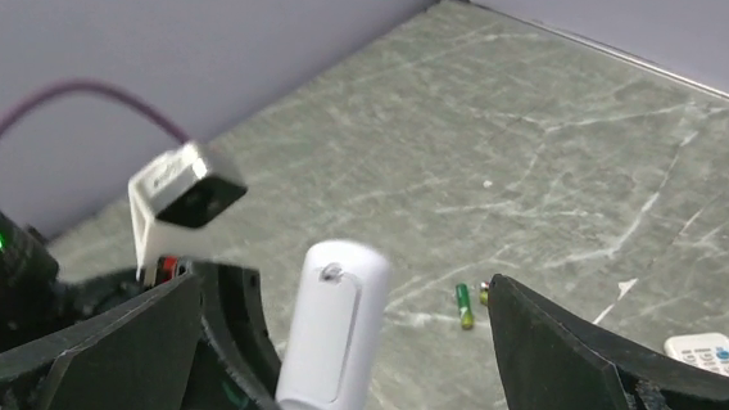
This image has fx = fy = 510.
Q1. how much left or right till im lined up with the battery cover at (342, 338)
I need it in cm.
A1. 0.4 cm to the left.

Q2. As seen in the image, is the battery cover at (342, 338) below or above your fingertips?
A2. Below.

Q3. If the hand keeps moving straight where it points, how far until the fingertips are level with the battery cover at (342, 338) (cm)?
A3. 3.0 cm.

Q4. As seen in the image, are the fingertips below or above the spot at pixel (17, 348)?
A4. Above.

